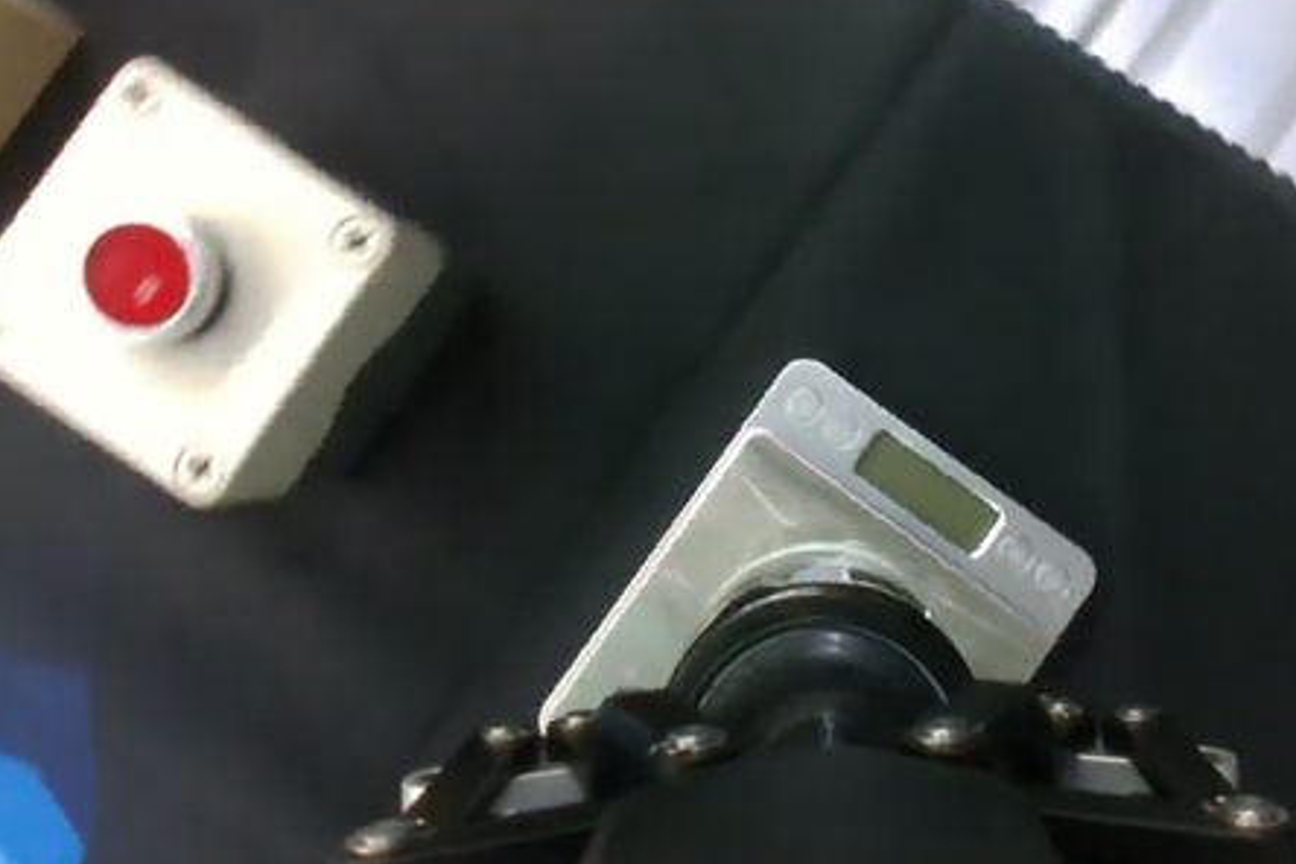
For my lab report, what is the width of the red button seen at x=176, y=302? Measure in inches.
Answer:
About 0.9 inches
Who is nearer to the camera, the base plate seen at x=894, y=491 or the red button seen at x=176, y=302?
Answer:
The red button
